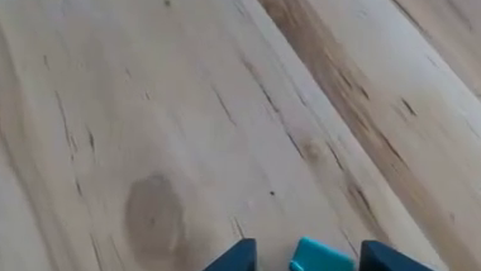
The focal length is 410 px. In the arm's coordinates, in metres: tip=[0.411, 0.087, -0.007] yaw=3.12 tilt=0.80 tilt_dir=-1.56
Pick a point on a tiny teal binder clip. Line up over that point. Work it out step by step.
Tiny teal binder clip: pixel (322, 267)
Where the gripper would land: (314, 257)
Gap right in the image: about 0.001 m
Gap up in the image: about -0.003 m
Image right, in the arm's axes = (cos(yaw), sin(yaw)) = (cos(3.12), sin(3.12)) = (-1.000, 0.022)
Image up, in the arm's axes = (-sin(yaw), cos(yaw)) = (-0.022, -1.000)
Move = gap right * image right + gap up * image up = 0.001 * (-1.000, 0.022) + (-0.003) * (-0.022, -1.000) = (-0.001, 0.003) m
New position = tip + move = (0.411, 0.087) + (-0.001, 0.003) = (0.410, 0.090) m
Length of the move = sqrt((-0.001)^2 + 0.003^2) = 0.003 m
Lined up before moving (within 0.02 m)? 0.003 < 0.02, so yes
